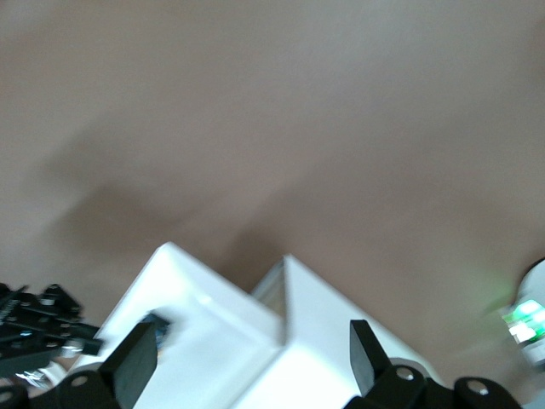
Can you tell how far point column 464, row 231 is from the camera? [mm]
Somewhere near 595 mm.
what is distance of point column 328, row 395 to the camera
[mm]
330 mm from the camera.
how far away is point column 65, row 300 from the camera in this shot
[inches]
The depth is 17.2 in.
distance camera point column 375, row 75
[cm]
It's about 54.1 cm away.
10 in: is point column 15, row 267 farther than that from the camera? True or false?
true
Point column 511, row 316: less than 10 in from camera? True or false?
false
